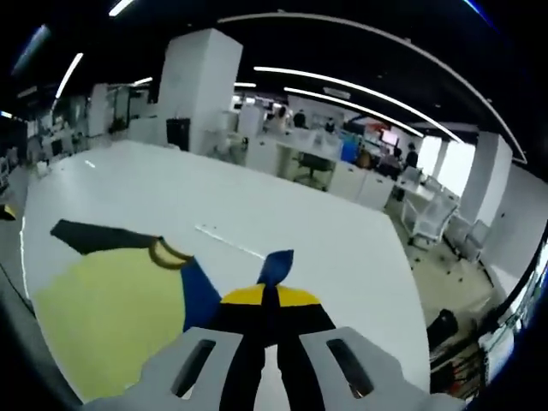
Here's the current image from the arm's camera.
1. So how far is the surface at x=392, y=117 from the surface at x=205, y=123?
6.47 metres.
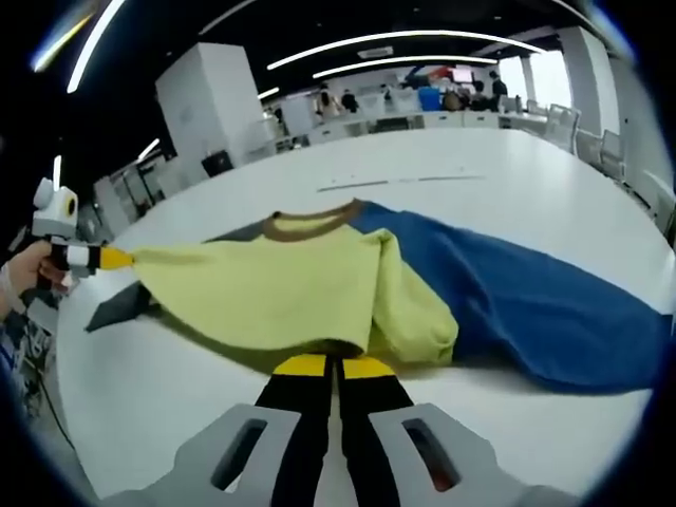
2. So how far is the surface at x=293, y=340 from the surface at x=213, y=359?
0.08 metres.
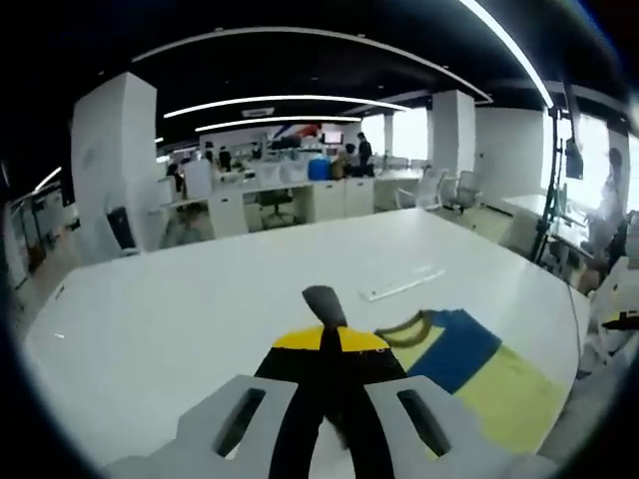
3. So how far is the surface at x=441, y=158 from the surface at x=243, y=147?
5.58 metres.
